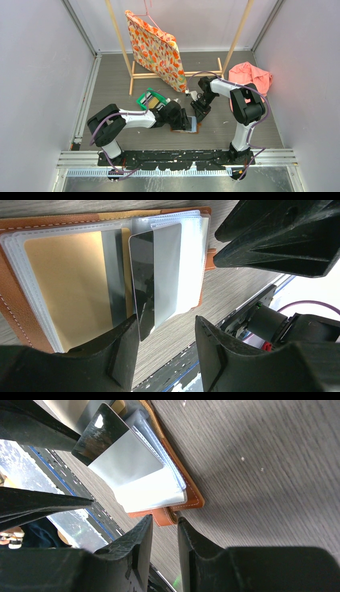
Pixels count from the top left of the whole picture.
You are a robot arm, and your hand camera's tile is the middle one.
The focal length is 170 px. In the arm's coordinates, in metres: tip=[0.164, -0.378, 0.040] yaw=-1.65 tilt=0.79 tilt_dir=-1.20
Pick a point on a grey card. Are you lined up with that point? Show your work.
Grey card: at (160, 276)
Going straight down, the gripper lands at: (155, 310)
Gap right in the picture ≈ 0.006 m
Gap up in the picture ≈ 0.032 m
Picture right, in the arm's axes = (cos(yaw), sin(yaw)) = (cos(-1.65), sin(-1.65)) = (-0.079, -0.997)
Picture up, in the arm's axes = (-sin(yaw), cos(yaw)) = (0.997, -0.079)
Move = gap right * picture right + gap up * picture up = 0.006 * (-0.079, -0.997) + 0.032 * (0.997, -0.079) = (0.031, -0.009) m
New position = tip + move = (0.164, -0.378) + (0.031, -0.009) = (0.195, -0.387) m
Distance to move = sqrt(0.031^2 + (-0.009)^2) = 0.032 m
Lined up (within 0.02 m)? 0.032 >= 0.02, so no
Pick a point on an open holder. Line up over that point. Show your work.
Open holder: at (12, 300)
Going straight down, the gripper lands at: (155, 310)
Gap right in the picture ≈ -0.088 m
Gap up in the picture ≈ 0.044 m
Picture right, in the arm's axes = (cos(yaw), sin(yaw)) = (cos(-1.65), sin(-1.65)) = (-0.079, -0.997)
Picture up, in the arm's axes = (-sin(yaw), cos(yaw)) = (0.997, -0.079)
Move = gap right * picture right + gap up * picture up = -0.088 * (-0.079, -0.997) + 0.044 * (0.997, -0.079) = (0.051, 0.084) m
New position = tip + move = (0.164, -0.378) + (0.051, 0.084) = (0.215, -0.294) m
Distance to move = sqrt(0.051^2 + 0.084^2) = 0.098 m
Lined up already (within 0.02 m)? 0.098 >= 0.02, so no
